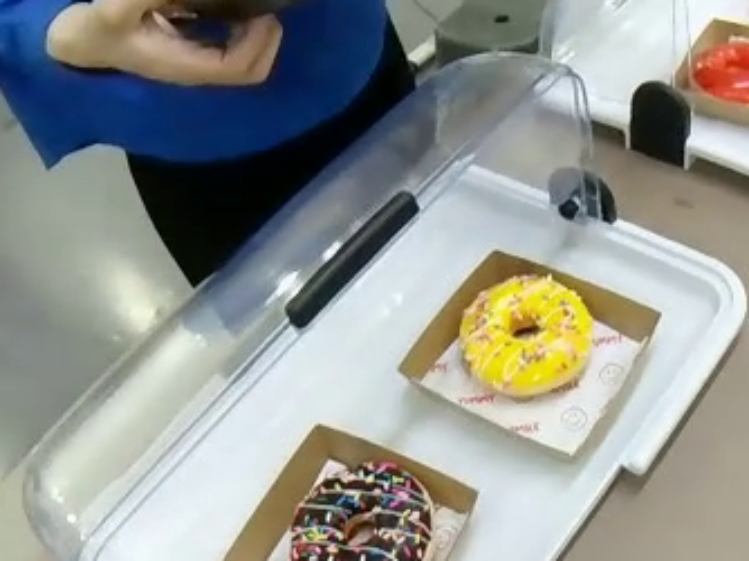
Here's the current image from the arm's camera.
Across the image, toward the yellow donut at (523, 337), which way does the red donut at (738, 72) need to go? Left or right?
left

From the viewpoint of the camera, is the red donut at (738, 72) to the right or left of the chocolate donut at (359, 532)?
right

Is a gripper opening of 4 cm too small to fit around the yellow donut at (523, 337)?
Yes

Considering only the image's vertical axis, to reach the yellow donut at (523, 337), which way does the chocolate donut at (359, 532) need to move?
up

